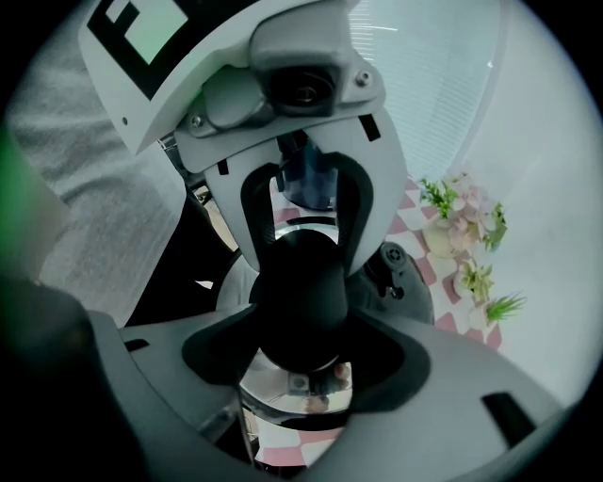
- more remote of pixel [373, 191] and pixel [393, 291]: pixel [393, 291]
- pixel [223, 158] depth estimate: 74 millimetres
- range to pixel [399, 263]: 114 millimetres
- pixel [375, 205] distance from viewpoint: 86 millimetres
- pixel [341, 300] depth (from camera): 81 millimetres
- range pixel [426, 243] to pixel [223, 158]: 402 millimetres
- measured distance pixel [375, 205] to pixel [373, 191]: 10 millimetres
